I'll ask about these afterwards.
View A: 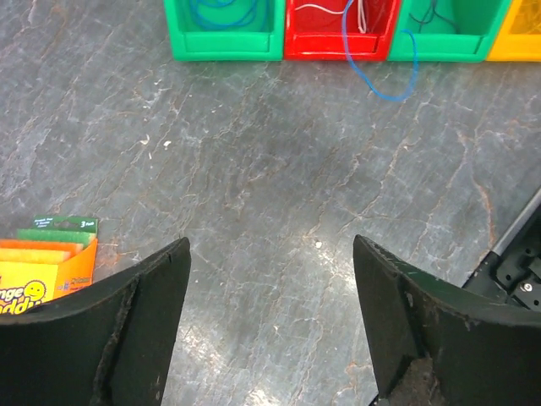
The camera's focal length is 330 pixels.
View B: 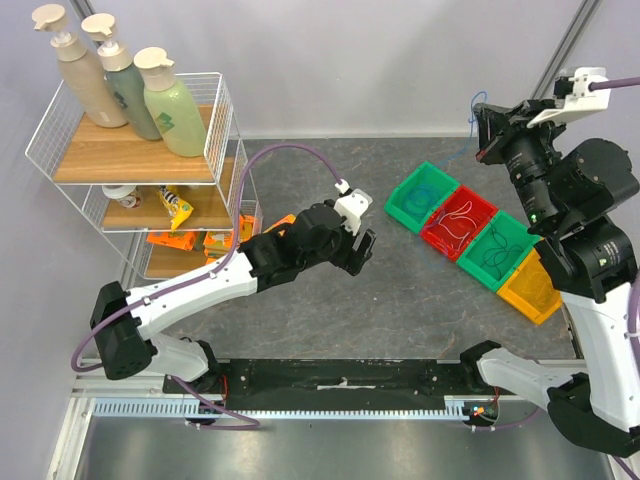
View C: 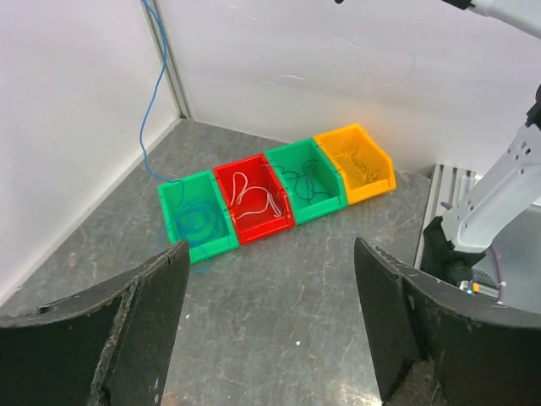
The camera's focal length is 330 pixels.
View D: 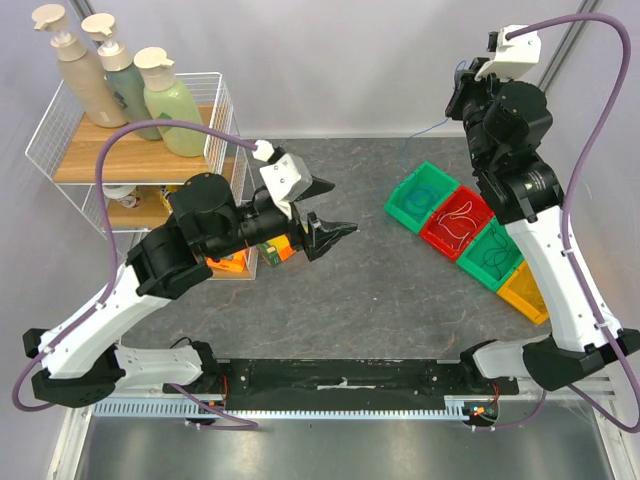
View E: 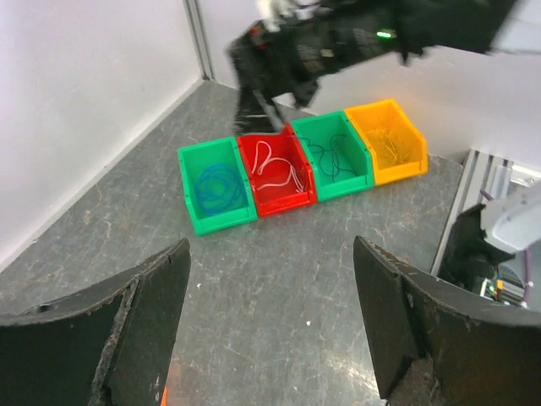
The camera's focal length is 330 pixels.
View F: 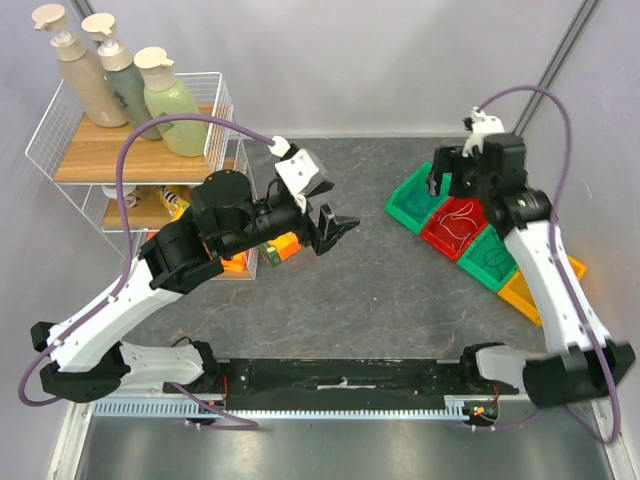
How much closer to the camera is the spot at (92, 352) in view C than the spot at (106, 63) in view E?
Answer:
620 millimetres
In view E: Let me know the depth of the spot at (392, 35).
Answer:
283 millimetres
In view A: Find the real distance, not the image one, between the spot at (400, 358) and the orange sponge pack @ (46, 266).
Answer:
293 millimetres
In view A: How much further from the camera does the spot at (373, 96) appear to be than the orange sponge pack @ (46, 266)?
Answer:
124 millimetres
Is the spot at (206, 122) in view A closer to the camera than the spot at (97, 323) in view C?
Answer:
no
